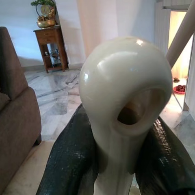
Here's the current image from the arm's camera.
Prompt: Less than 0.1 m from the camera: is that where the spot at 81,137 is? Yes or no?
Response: yes

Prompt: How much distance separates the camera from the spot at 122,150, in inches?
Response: approx. 2.5 in

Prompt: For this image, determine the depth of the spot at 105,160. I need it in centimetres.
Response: approx. 6.8 cm

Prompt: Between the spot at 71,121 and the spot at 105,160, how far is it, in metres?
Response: approx. 0.023 m

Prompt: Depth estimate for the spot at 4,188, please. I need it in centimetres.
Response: approx. 85.0 cm

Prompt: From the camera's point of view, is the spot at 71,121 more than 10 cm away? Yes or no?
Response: no

